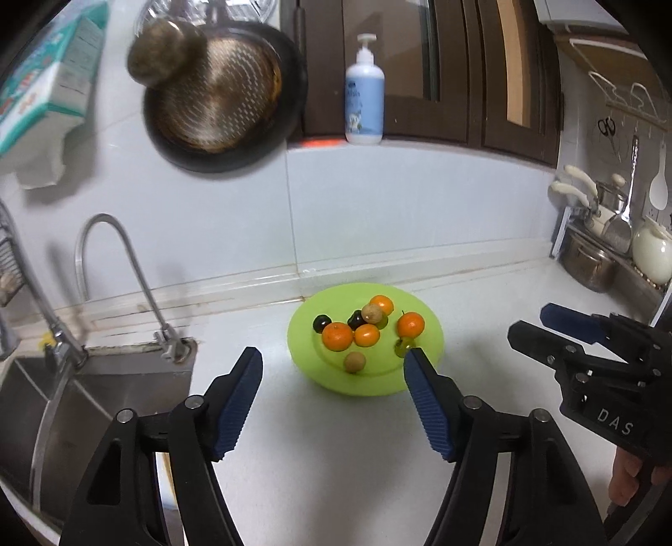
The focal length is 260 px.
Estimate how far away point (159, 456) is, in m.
0.20
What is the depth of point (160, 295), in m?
0.39
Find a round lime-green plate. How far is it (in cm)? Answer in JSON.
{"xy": [381, 378], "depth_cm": 29.4}
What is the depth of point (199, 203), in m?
0.33
